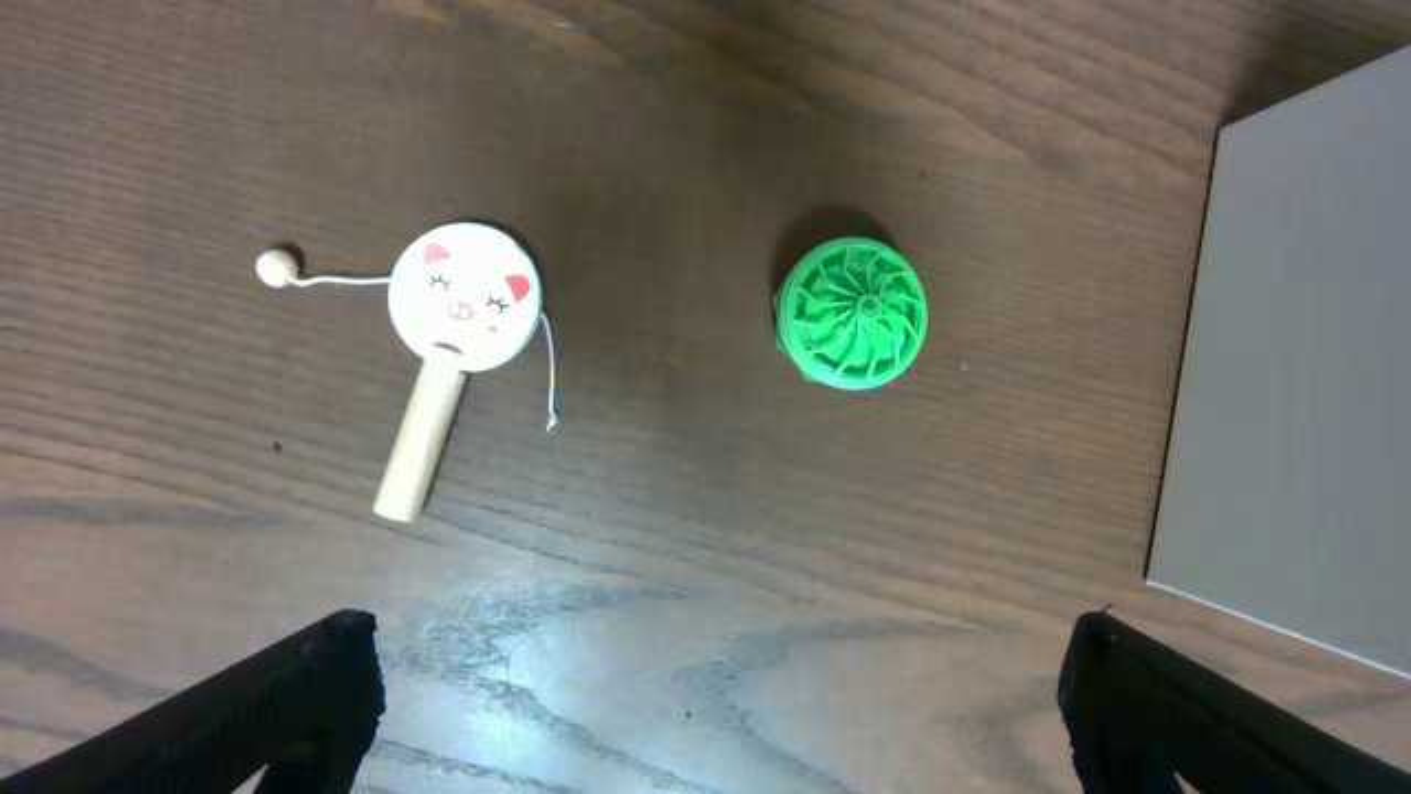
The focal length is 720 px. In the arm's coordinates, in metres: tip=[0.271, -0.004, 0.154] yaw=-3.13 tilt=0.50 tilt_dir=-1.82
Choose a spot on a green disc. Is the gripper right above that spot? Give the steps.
Green disc: at (849, 301)
Spot straight below the gripper: (642, 501)
Gap right in the picture ≈ 0.066 m
Gap up in the picture ≈ 0.070 m
Picture right, in the arm's axes = (cos(yaw), sin(yaw)) = (cos(-3.13), sin(-3.13)) = (-1.000, -0.012)
Picture up, in the arm's axes = (-sin(yaw), cos(yaw)) = (0.012, -1.000)
Move = gap right * picture right + gap up * picture up = 0.066 * (-1.000, -0.012) + 0.070 * (0.012, -1.000) = (-0.065, -0.071) m
Goal = tip + move = (0.271, -0.004) + (-0.065, -0.071) = (0.206, -0.075) m
Distance to move = sqrt((-0.065)^2 + (-0.071)^2) = 0.096 m
Lined up (within 0.02 m)? 0.096 >= 0.02, so no
